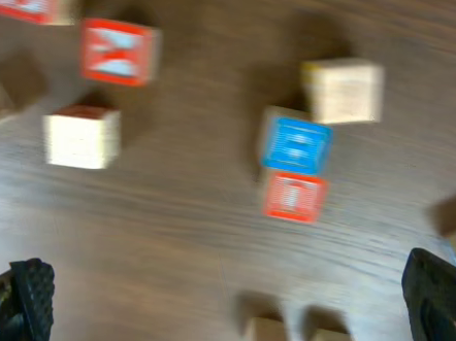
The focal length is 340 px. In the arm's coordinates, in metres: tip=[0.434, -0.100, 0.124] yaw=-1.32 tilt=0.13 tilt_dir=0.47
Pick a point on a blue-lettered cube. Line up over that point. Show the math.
Blue-lettered cube: at (296, 141)
Spot straight below the gripper: (223, 142)
Error right in the picture ≈ 0.041 m
Error up in the picture ≈ 0.011 m
Picture right, in the arm's axes = (cos(yaw), sin(yaw)) = (cos(-1.32), sin(-1.32)) = (0.248, -0.969)
Picture up, in the arm's axes = (-sin(yaw), cos(yaw)) = (0.969, 0.248)
Move = error right × picture right + error up × picture up = 0.041 × (0.248, -0.969) + 0.011 × (0.969, 0.248) = (0.021, -0.037) m
Target = tip + move = (0.434, -0.100) + (0.021, -0.037) = (0.455, -0.137) m
Length of the move = √(0.021² + (-0.037)²) = 0.043 m
Lined up to begin with (within 0.02 m)? 0.043 ≥ 0.02, so no
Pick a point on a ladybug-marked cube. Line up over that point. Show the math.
Ladybug-marked cube: at (84, 127)
Spot straight below the gripper: (223, 142)
Error right in the picture ≈ -0.078 m
Error up in the picture ≈ 0.017 m
Picture right, in the arm's axes = (cos(yaw), sin(yaw)) = (cos(-1.32), sin(-1.32)) = (0.248, -0.969)
Picture up, in the arm's axes = (-sin(yaw), cos(yaw)) = (0.969, 0.248)
Move = error right × picture right + error up × picture up = -0.078 × (0.248, -0.969) + 0.017 × (0.969, 0.248) = (-0.003, 0.080) m
Target = tip + move = (0.434, -0.100) + (-0.003, 0.080) = (0.431, -0.020) m
Length of the move = √((-0.003)² + 0.080²) = 0.080 m
Lined up to begin with (within 0.02 m)? 0.080 ≥ 0.02, so no
